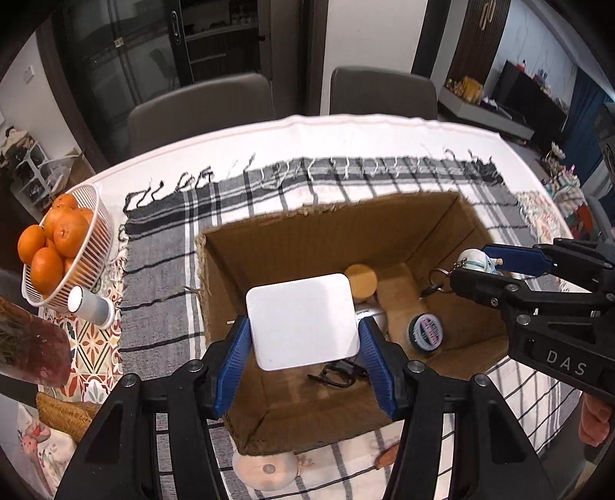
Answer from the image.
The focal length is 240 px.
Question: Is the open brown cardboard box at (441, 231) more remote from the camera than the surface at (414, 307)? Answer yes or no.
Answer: no

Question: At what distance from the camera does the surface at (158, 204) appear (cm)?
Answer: 35.6 centimeters

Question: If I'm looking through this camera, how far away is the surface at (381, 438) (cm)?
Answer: 21.1 centimeters

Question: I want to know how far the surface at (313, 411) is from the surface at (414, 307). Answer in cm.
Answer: 18.0 centimeters

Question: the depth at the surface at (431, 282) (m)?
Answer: 0.262 meters

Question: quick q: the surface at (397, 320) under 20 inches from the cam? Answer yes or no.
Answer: yes

